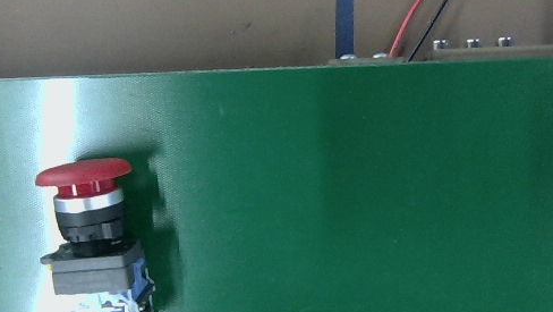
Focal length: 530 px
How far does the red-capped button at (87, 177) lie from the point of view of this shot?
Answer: around 22.7 centimetres
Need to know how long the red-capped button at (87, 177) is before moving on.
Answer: around 3.7 centimetres
